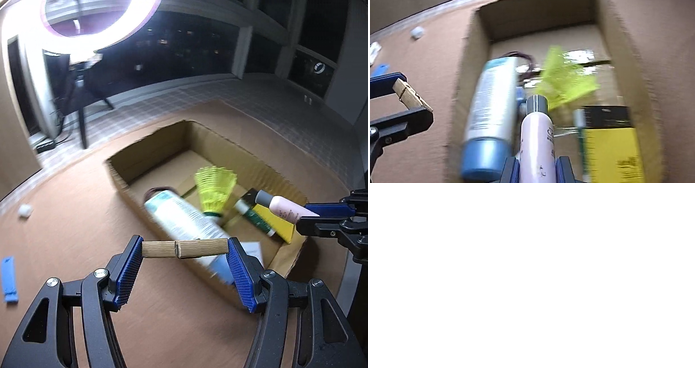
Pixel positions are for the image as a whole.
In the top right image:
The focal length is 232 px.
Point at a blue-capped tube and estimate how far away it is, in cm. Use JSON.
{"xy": [491, 107], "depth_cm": 20.0}
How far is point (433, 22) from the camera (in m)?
0.392
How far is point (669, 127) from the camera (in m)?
0.200
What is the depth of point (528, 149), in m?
0.119
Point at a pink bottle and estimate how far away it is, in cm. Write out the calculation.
Position in the image: (537, 148)
Opposite edges: (519, 149), (554, 149)
Apparent size = 554 - 519 = 35 px
Actual size ≈ 1.8 cm
Distance = focal length × actual size / apparent size = 232 × 1.8 / 35 = 11.9 cm
